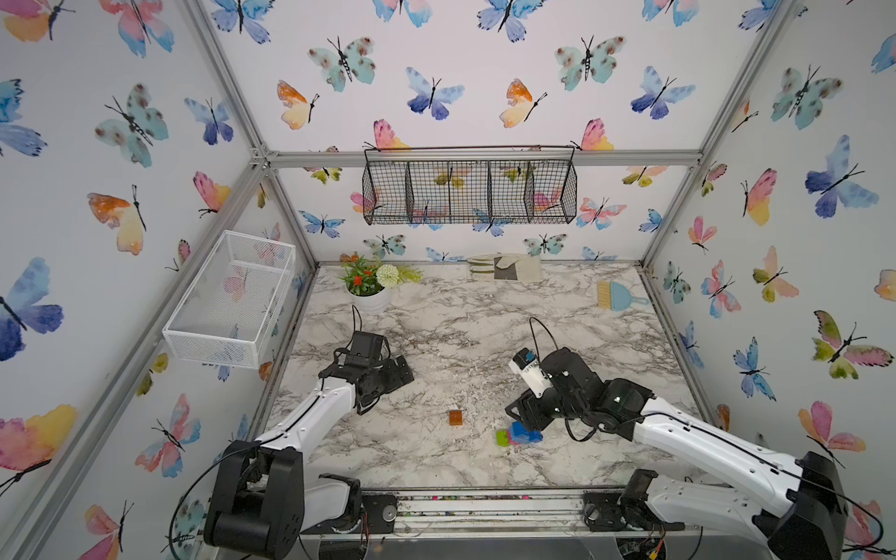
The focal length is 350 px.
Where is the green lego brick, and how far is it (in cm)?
(502, 438), 83.5 cm
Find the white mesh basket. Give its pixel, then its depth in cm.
(237, 293), 89.4 cm
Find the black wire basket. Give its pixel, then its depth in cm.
(424, 184), 99.2 cm
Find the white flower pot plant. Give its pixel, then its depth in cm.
(368, 282), 98.7 cm
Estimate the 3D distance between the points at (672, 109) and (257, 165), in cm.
106.8
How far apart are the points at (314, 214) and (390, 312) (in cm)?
39.7
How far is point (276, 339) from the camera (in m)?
1.07
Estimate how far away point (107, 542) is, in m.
0.55
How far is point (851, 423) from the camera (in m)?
0.64
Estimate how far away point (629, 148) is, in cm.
95.2
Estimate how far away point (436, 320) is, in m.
1.08
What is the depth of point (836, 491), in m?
0.42
